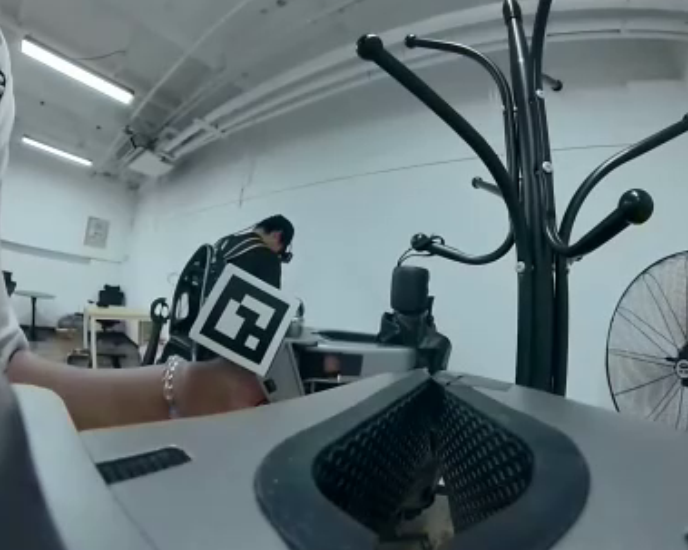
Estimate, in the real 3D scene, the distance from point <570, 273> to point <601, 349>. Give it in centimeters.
41.9 centimeters
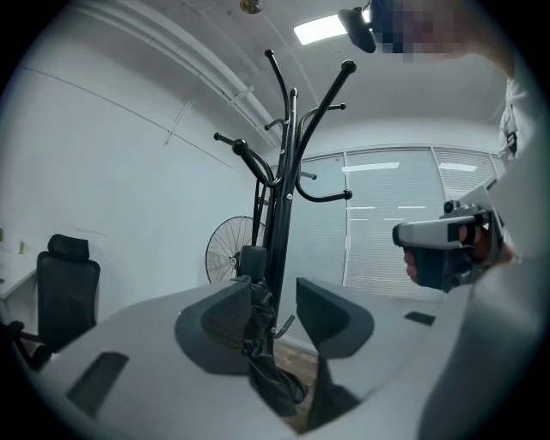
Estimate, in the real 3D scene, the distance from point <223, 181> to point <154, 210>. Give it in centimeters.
86.8 centimeters
